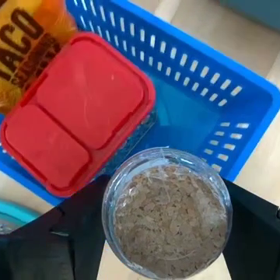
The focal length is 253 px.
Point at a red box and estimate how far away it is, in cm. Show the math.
Position in the image: (78, 112)
Endpoints: (27, 170), (126, 59)
Apparent size = sqrt((126 - 27)^2 + (170 - 59)^2) = 149 px
Actual size ≈ 6.1 cm
Depth = focal length * actual size / apparent size = 253 * 6.1 / 149 = 10.4 cm
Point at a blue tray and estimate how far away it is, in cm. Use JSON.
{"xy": [225, 101], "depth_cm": 16.3}
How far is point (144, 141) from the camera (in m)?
0.184
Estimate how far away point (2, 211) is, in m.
0.189
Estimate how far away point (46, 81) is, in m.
0.102
